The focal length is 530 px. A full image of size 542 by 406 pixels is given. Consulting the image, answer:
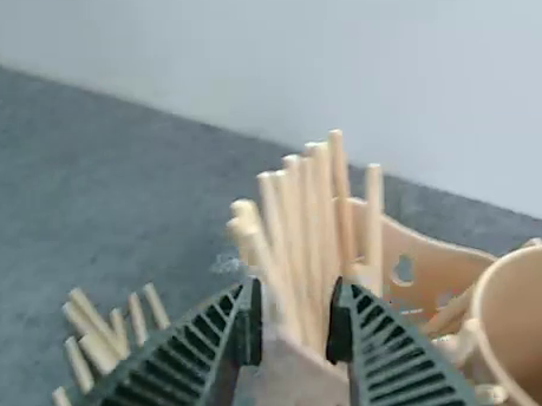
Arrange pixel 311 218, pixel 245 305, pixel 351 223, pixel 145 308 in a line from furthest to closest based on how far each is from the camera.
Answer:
1. pixel 145 308
2. pixel 351 223
3. pixel 311 218
4. pixel 245 305

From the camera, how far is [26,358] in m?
0.335

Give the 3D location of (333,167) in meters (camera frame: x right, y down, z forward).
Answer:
(0.025, -0.014, 0.207)

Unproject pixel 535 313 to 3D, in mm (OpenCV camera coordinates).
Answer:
(93, 39, 184)

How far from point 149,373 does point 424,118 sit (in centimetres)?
40.0

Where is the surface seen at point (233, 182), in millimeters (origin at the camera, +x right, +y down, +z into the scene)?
(-34, -19, 477)

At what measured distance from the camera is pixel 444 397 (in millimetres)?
88

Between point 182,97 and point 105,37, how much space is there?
9.4 cm

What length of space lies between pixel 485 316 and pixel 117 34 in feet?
1.531

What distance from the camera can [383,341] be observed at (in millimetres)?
102

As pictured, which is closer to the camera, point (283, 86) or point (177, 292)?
point (177, 292)

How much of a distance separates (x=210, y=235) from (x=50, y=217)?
0.126 metres

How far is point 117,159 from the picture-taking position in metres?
0.493

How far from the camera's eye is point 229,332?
110 mm

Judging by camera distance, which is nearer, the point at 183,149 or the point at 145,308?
the point at 145,308

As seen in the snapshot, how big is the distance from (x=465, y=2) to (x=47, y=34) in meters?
0.418

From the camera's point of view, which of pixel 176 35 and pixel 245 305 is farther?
pixel 176 35

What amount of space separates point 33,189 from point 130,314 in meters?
0.162

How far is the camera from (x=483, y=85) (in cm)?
41.4

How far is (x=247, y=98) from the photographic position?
51.4cm

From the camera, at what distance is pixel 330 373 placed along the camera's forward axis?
0.562ft

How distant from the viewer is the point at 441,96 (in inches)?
17.07

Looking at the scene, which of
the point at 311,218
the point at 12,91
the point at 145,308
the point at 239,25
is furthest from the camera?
the point at 12,91
